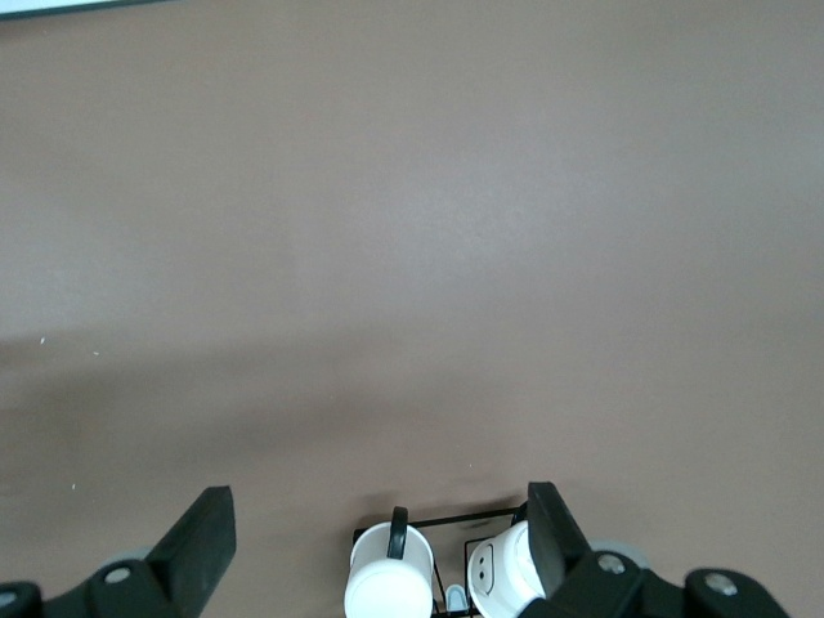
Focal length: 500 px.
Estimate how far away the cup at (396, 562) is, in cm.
51.2
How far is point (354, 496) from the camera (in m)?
0.625
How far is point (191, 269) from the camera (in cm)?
59.7
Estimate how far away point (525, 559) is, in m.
0.478
